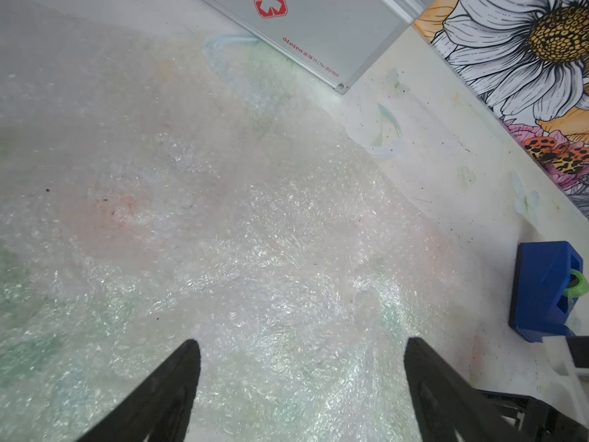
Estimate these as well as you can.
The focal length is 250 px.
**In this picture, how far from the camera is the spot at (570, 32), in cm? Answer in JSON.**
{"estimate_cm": 35.8}

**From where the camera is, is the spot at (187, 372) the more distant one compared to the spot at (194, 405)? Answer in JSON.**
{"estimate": false}

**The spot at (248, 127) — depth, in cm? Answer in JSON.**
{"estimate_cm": 25.3}

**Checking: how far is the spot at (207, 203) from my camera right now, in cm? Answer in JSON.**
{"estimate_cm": 22.7}

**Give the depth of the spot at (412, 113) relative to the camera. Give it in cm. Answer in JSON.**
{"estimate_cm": 34.8}

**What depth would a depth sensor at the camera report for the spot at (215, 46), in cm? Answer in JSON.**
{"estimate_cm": 25.3}

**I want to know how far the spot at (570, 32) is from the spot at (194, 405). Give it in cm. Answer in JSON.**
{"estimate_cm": 67.7}

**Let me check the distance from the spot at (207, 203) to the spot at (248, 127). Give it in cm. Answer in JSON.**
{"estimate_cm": 8.5}

